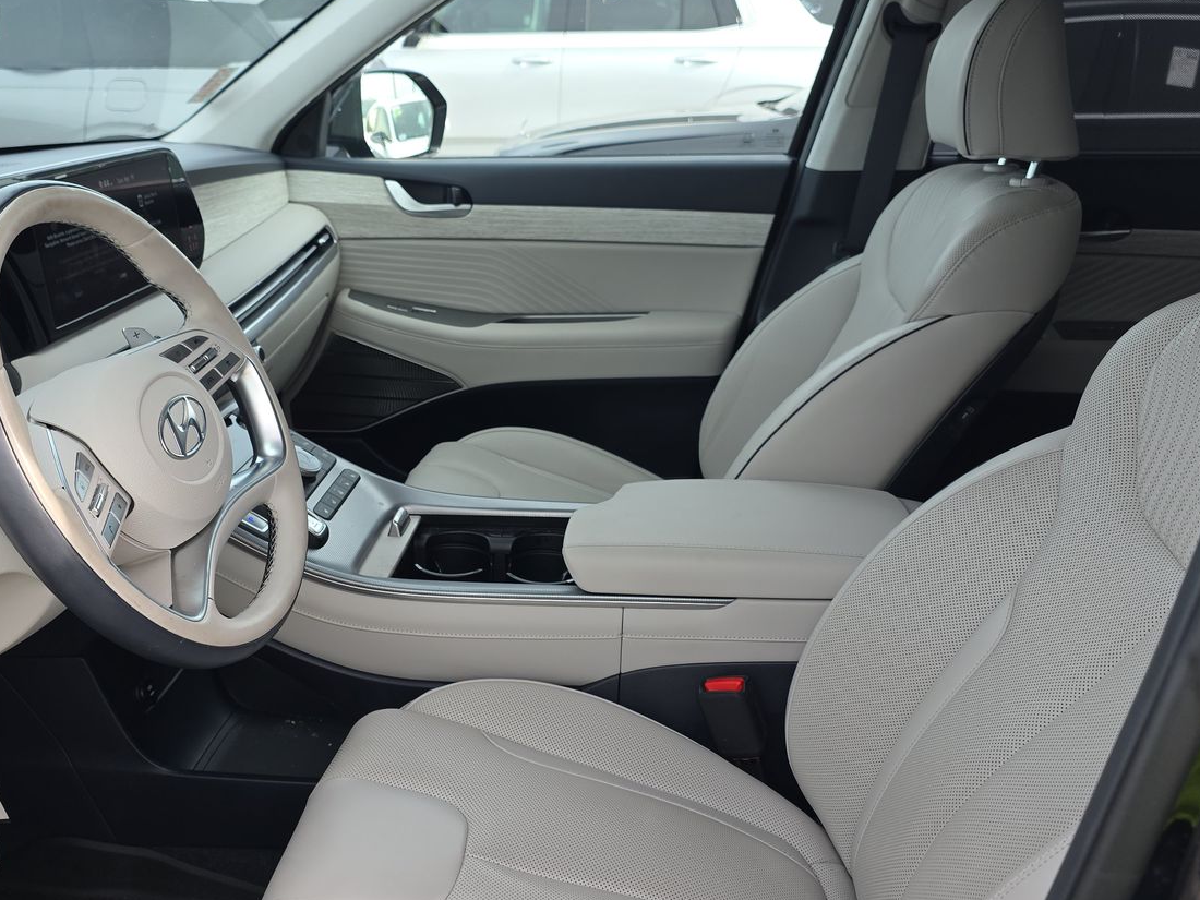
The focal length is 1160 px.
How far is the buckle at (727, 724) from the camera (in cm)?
110.8
